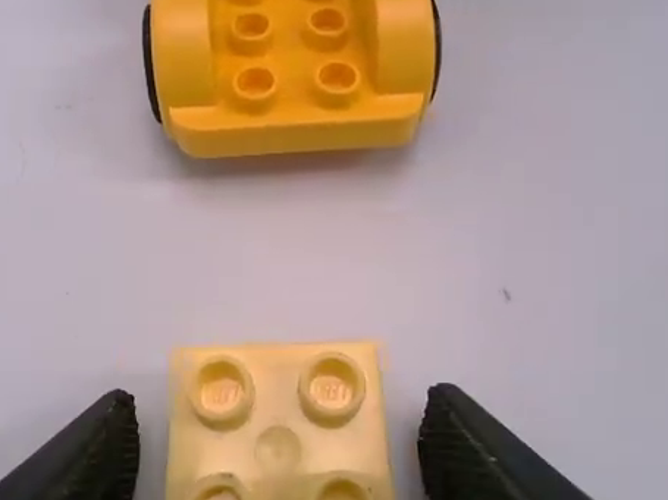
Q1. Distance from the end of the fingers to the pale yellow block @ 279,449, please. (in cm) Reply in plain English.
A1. The pale yellow block @ 279,449 lies roughly 1.4cm from the fingertips.

